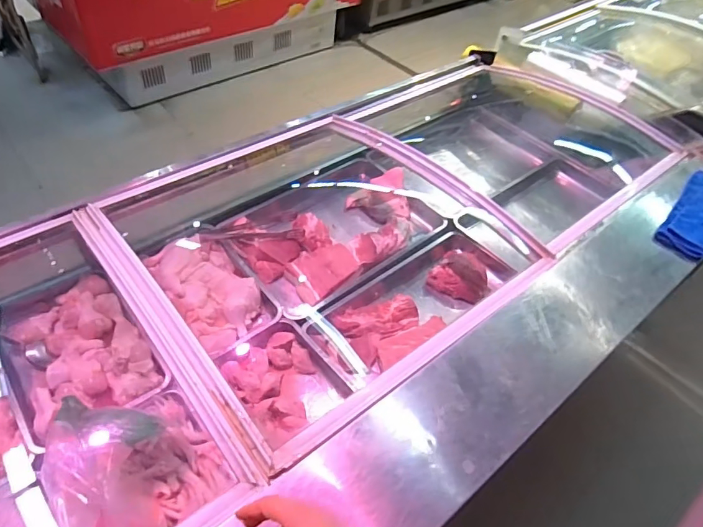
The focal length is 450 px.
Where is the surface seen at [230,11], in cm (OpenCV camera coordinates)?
(-63.8, -131.6, 239.6)

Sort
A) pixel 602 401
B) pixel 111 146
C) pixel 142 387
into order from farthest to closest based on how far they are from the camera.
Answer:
pixel 111 146 → pixel 602 401 → pixel 142 387

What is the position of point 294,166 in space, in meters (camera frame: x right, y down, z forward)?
(-0.176, -0.293, 1.388)

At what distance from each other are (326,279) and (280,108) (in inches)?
70.63

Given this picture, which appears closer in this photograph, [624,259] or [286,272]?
[624,259]

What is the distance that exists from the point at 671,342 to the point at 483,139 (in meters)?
1.128

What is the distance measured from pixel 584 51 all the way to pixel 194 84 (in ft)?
6.362

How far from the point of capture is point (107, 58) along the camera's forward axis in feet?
6.971

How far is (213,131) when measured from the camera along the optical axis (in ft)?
7.937

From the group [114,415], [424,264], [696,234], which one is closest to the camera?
[114,415]

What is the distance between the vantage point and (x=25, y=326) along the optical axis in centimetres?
98.3

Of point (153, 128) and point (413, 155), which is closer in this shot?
point (413, 155)

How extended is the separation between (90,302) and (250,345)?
39.4cm

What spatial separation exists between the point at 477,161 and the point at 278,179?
0.697m

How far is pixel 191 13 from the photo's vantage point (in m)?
2.254

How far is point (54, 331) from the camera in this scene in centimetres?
97.8

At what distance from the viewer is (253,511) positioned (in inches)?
17.27

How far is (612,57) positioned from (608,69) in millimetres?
35

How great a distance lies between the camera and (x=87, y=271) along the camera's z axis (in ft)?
3.497

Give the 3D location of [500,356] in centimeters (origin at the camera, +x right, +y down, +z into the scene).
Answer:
(25.6, 16.4, 80.2)

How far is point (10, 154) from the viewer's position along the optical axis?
209.8cm

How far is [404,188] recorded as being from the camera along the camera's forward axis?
55.82 inches

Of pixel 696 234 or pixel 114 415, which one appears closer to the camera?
pixel 114 415
